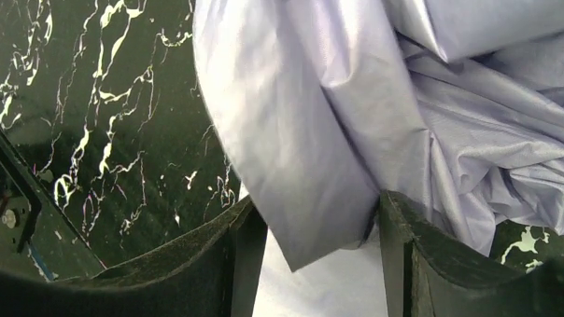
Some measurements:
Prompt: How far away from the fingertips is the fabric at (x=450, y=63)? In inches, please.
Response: 2.6 in.

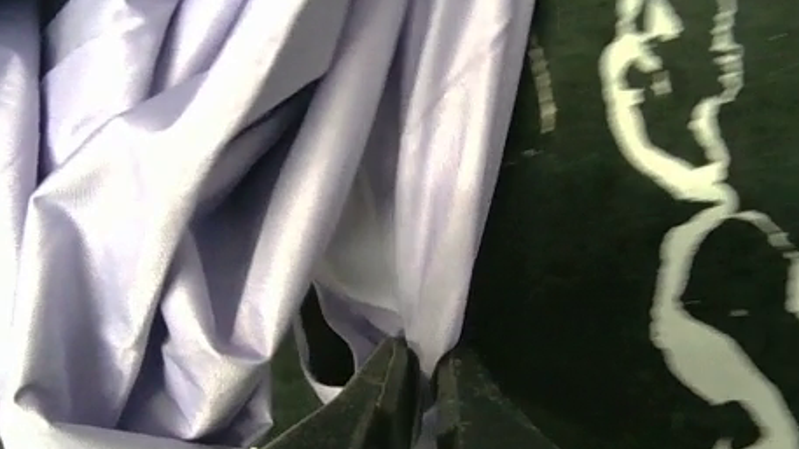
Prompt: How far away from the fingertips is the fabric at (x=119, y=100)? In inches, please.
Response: 3.0 in.

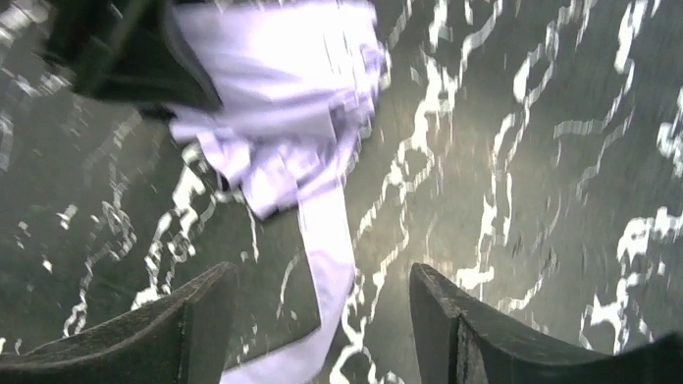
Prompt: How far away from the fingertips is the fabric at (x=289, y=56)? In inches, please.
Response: 5.8 in.

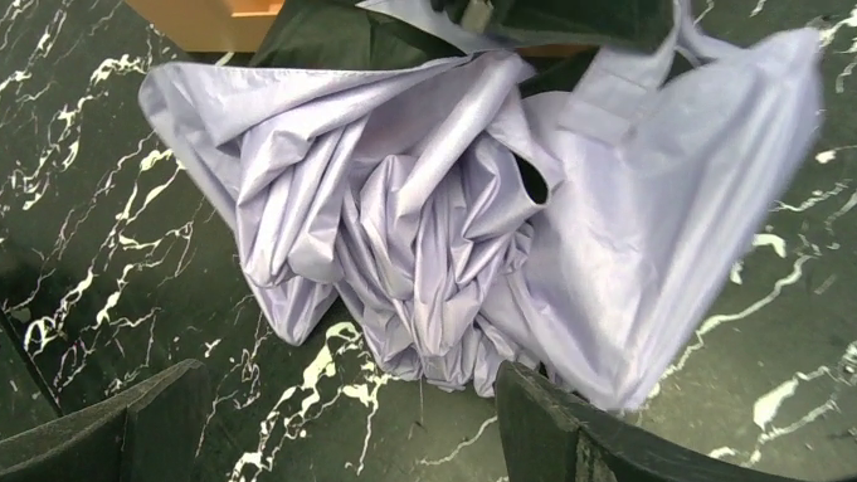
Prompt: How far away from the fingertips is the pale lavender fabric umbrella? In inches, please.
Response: 4.6 in.

